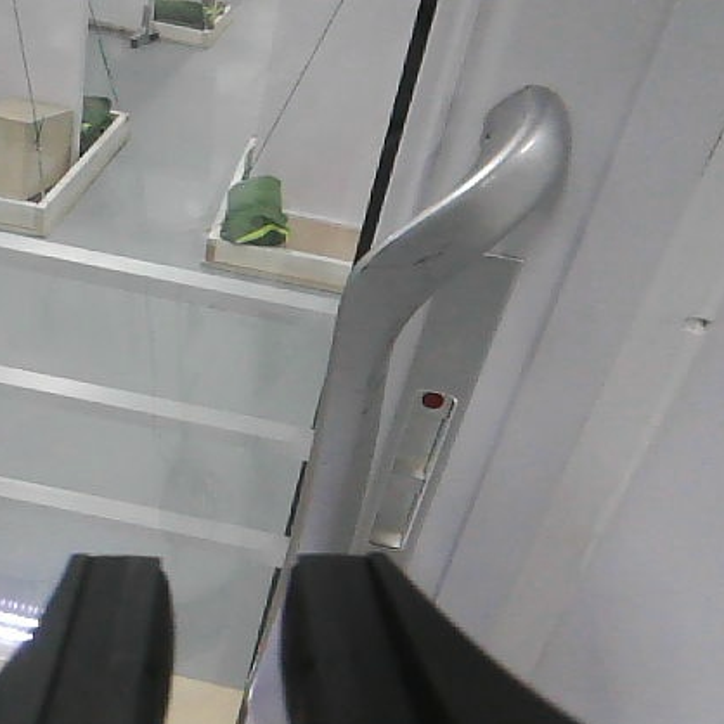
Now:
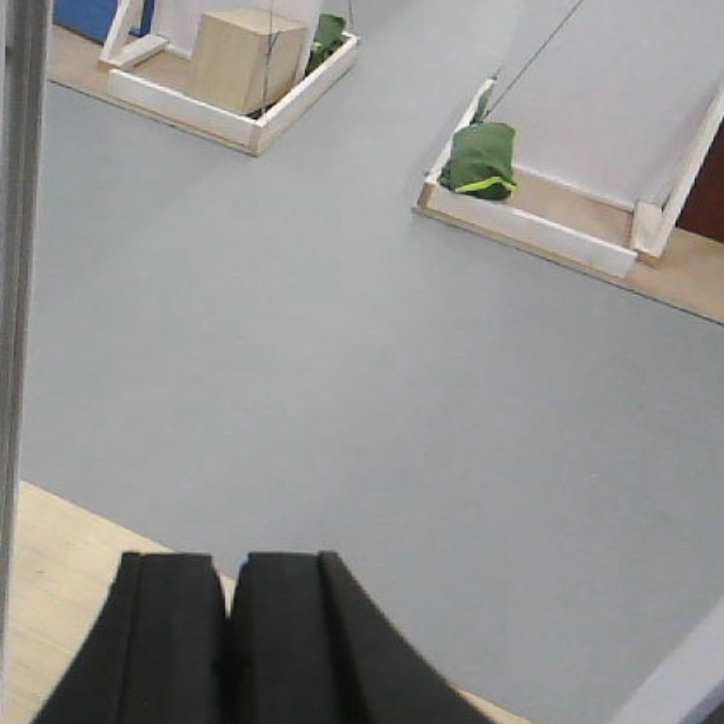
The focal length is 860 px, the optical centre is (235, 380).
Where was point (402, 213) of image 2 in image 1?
[193, 270]
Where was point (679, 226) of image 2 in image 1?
hidden
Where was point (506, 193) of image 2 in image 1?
[282, 237]
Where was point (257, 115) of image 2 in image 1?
[37, 198]
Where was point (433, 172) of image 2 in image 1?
[214, 228]
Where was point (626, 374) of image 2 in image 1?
hidden
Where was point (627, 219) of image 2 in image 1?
hidden
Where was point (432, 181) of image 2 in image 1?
[214, 236]
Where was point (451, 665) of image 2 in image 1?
hidden
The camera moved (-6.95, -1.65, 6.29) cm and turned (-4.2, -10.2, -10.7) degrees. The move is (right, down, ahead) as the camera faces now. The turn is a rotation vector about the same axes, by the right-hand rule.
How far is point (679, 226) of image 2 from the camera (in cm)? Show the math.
Match in image 1: hidden, so can't triangulate
Depth by eye ≈ 287.9 cm
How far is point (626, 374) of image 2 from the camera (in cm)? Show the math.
Match in image 1: hidden, so can't triangulate
Depth by eye ≈ 211.9 cm
